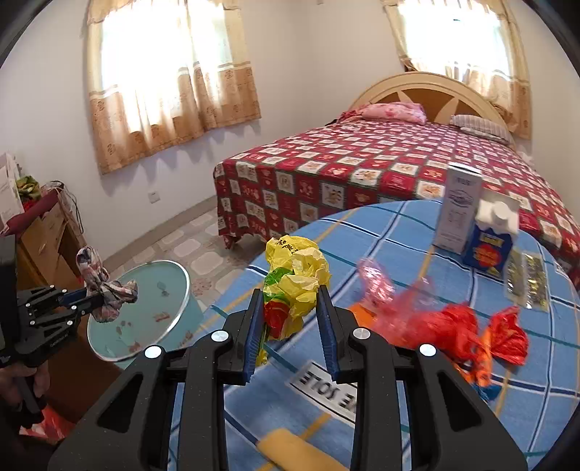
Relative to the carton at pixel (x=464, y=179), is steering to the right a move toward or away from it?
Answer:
toward
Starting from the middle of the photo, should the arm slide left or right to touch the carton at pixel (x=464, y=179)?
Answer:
right
